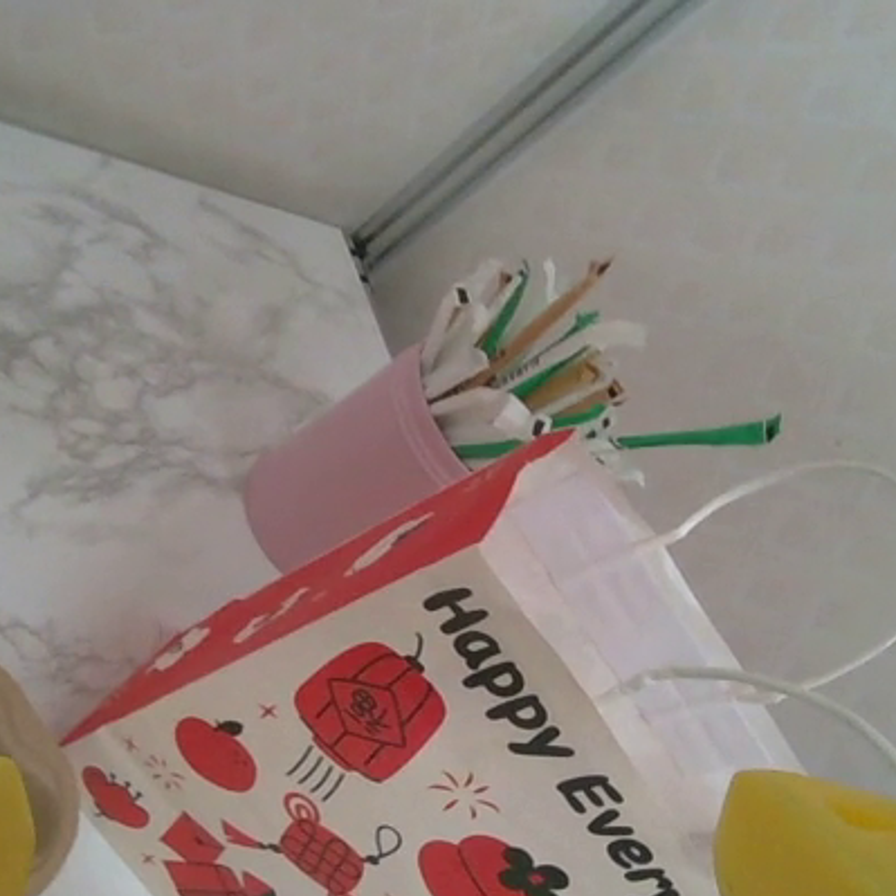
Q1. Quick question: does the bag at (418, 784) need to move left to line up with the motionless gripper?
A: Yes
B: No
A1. A

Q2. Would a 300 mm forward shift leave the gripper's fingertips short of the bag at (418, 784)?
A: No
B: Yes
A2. A

